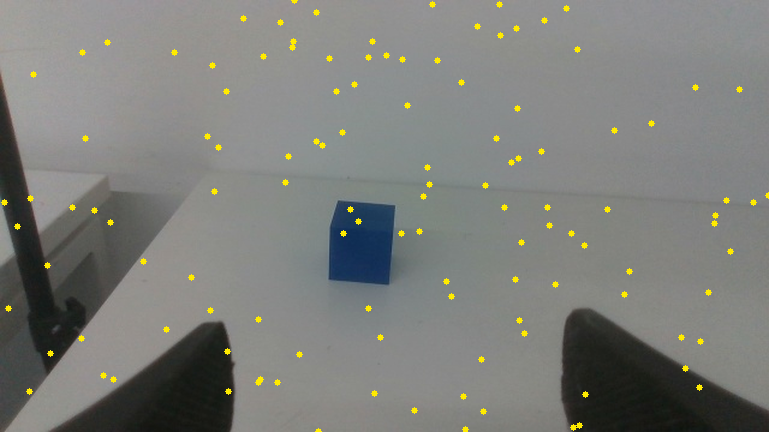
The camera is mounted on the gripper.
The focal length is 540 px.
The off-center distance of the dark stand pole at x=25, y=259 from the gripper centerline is twenty-nine centimetres left.
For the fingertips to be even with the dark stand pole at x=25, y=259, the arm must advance twenty-nine centimetres.
